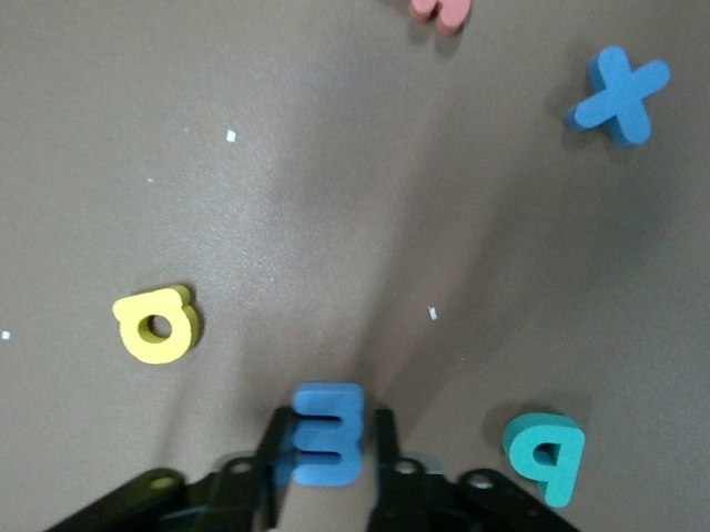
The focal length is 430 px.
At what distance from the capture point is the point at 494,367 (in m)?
0.15

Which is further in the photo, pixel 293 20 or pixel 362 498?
pixel 362 498

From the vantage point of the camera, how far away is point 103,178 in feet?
0.47

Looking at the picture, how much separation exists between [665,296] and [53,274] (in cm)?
21.2

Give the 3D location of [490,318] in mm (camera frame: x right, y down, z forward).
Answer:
(46, 17, 148)

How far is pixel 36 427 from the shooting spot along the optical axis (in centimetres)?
16.0

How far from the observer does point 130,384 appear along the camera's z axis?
156 millimetres

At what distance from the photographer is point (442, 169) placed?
141 mm

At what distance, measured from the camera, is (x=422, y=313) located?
0.488 feet

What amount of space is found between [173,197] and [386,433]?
0.11 m

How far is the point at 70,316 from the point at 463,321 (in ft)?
0.46

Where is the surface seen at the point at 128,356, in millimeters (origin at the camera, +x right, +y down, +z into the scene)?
(-83, 31, 155)

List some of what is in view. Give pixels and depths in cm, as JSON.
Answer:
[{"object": "teal stemmed letter", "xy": [545, 453], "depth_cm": 15.4}, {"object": "yellow round letter", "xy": [158, 324], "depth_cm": 15.2}]

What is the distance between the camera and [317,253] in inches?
5.77

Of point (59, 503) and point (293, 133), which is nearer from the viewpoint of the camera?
point (293, 133)

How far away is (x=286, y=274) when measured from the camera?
148mm
